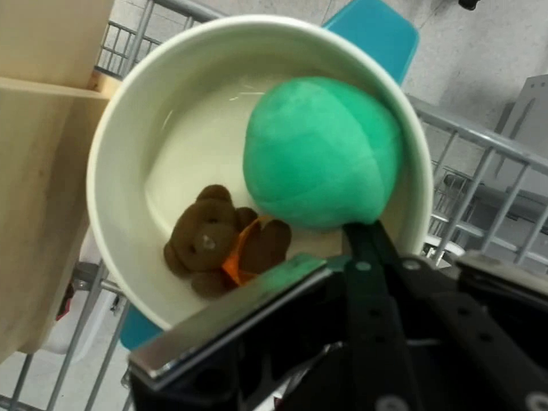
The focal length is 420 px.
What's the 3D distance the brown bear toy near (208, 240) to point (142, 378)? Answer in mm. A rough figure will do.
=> Roughly 92 mm.
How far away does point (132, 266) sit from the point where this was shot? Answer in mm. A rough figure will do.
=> The camera is 161 mm from point (132, 266).
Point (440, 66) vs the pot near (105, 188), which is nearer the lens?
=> The pot near (105, 188) is closer.
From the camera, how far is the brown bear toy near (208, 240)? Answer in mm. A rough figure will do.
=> The brown bear toy near (208, 240) sits about 173 mm away.
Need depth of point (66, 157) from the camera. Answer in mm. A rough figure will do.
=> Somewhere near 176 mm.
